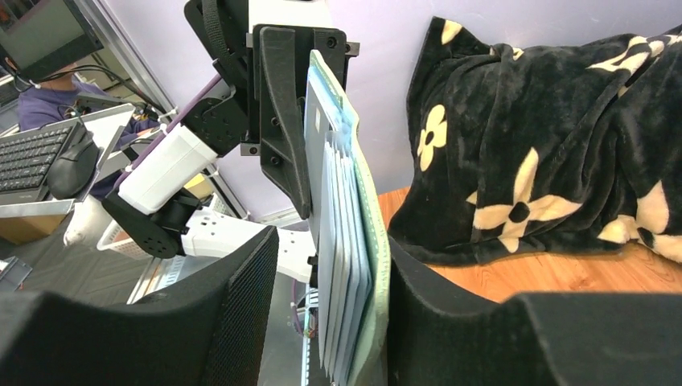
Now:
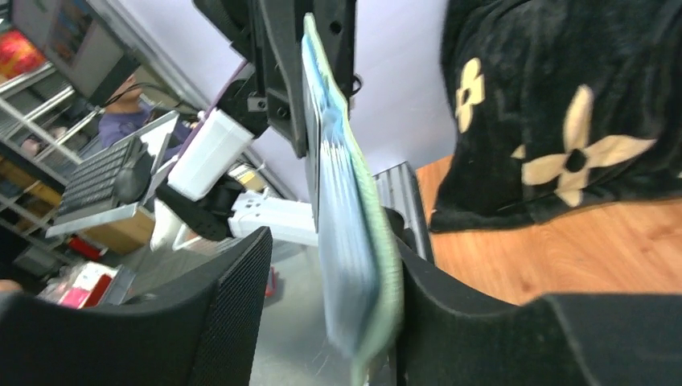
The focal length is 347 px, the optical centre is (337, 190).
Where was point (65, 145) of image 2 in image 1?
out of view
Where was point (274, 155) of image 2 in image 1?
[229, 164]
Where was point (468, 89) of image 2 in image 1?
[432, 132]
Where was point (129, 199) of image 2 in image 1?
[63, 194]
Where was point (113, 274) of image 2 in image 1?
[4, 267]
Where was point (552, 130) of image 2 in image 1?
[503, 183]
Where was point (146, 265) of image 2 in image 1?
[47, 260]
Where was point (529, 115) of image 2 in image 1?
[485, 166]
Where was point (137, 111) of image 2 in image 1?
[69, 89]
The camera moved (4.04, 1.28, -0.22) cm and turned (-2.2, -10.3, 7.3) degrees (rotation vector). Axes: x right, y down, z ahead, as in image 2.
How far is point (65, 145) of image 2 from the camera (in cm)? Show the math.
Match in image 1: out of view, so can't triangulate
Estimated depth ≈ 355.6 cm
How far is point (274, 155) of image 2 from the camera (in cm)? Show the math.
Match in image 1: (229, 164)
Lens distortion: small
Corrected for the turn = (229, 164) rotated by (2.2, 10.3, -7.3) degrees = (291, 161)
Shift in x = 291 - 274 = 17 px
Pixels from centre = 291 - 337 = -46 px
Depth = (focal length · move right - pixels from centre · move ahead) / shift = (347 · 4.04 - (-46) · (-0.22)) / 17 = (1401.88 - 10.12) / 17 = 1391.76 / 17 = 81.9 cm
